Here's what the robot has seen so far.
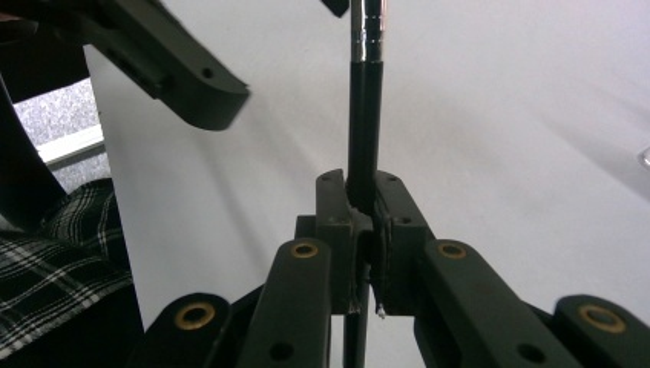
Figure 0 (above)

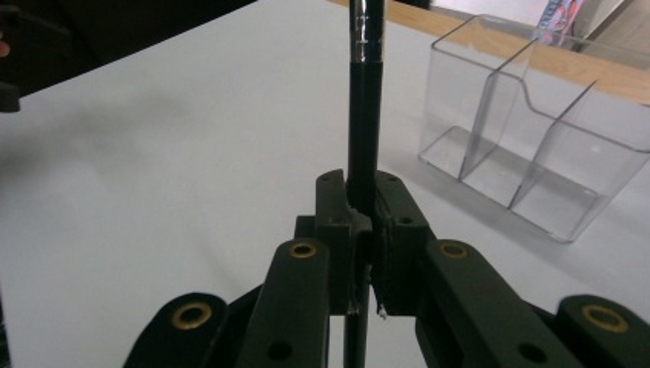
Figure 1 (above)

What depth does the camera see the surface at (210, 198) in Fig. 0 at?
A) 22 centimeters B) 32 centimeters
A) 22 centimeters
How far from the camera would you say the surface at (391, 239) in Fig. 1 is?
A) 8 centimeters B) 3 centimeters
A) 8 centimeters
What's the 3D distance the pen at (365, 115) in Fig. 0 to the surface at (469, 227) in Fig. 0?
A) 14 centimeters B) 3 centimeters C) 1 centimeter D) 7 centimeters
A) 14 centimeters
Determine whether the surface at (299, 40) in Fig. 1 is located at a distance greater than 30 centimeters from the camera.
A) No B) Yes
B) Yes
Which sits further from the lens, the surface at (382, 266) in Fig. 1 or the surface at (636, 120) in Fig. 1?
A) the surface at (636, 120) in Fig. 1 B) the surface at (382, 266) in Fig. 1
A) the surface at (636, 120) in Fig. 1
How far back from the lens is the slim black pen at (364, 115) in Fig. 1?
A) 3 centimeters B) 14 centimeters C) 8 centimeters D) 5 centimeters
C) 8 centimeters
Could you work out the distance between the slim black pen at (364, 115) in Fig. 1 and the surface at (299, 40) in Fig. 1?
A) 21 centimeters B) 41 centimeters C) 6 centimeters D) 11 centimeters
B) 41 centimeters
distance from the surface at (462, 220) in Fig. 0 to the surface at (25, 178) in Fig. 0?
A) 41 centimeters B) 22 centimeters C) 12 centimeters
A) 41 centimeters
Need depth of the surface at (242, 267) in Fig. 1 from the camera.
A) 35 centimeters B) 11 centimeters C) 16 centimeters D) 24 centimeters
D) 24 centimeters
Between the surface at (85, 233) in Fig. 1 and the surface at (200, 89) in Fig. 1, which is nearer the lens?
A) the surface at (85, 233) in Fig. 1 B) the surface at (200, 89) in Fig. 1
A) the surface at (85, 233) in Fig. 1
